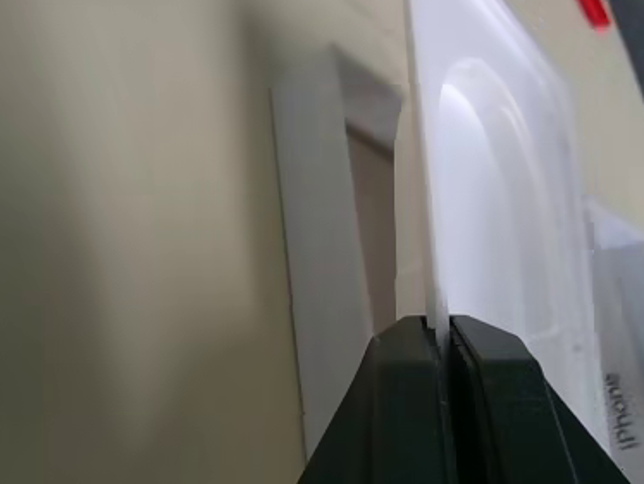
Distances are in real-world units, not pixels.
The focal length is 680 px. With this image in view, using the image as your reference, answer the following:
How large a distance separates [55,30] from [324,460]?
0.118 meters

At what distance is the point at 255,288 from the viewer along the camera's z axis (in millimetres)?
161

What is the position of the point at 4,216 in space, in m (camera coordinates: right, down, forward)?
(-0.054, -0.004, 0.120)

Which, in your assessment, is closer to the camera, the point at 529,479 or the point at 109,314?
the point at 529,479

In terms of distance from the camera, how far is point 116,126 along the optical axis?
149 mm

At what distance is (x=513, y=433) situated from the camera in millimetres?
66

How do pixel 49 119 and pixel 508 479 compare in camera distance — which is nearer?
pixel 508 479

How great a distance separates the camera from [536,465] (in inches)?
2.46

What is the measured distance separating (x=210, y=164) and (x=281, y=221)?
0.078 feet

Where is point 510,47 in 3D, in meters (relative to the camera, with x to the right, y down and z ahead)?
(0.052, -0.053, 0.186)

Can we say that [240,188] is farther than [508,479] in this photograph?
Yes

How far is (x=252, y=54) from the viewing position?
0.200 meters

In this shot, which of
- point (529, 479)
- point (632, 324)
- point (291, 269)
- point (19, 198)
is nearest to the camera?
point (529, 479)

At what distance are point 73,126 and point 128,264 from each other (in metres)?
0.030

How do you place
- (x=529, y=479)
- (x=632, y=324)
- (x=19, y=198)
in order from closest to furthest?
(x=529, y=479), (x=19, y=198), (x=632, y=324)

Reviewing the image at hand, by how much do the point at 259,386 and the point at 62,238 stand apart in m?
0.051

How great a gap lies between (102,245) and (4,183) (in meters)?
0.020

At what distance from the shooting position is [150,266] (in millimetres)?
140

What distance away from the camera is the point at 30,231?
4.84 inches

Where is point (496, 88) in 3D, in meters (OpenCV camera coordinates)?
(0.046, -0.040, 0.178)

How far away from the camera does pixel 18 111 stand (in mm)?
132

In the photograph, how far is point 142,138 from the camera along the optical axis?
154 mm

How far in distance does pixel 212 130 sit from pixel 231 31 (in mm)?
40
